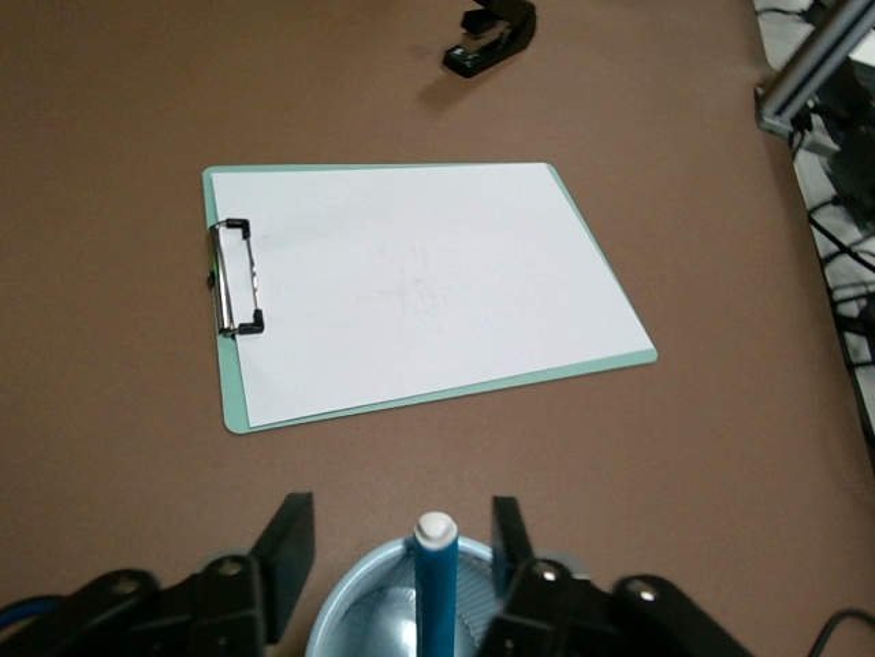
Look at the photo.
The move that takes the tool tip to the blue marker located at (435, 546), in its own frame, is 0.9cm right, 0.9cm down and 0.2cm forward.
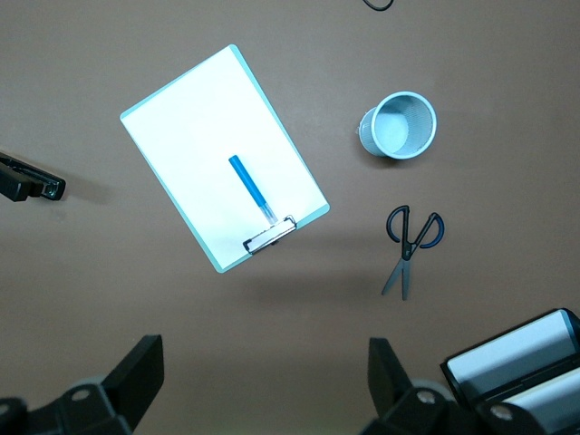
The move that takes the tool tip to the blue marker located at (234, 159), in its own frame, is 7.8cm left, 10.9cm up and 41.6cm forward.
